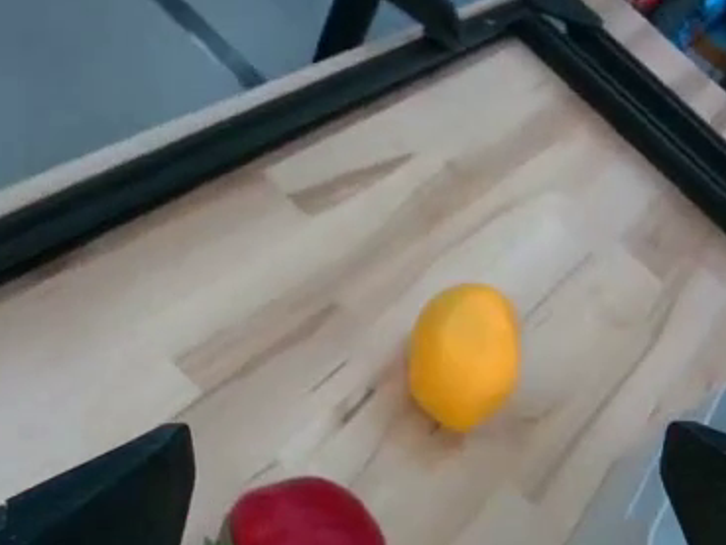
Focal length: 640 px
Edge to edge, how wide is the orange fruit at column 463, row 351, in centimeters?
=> 5.2 cm
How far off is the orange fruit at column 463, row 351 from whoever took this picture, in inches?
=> 11.8 in
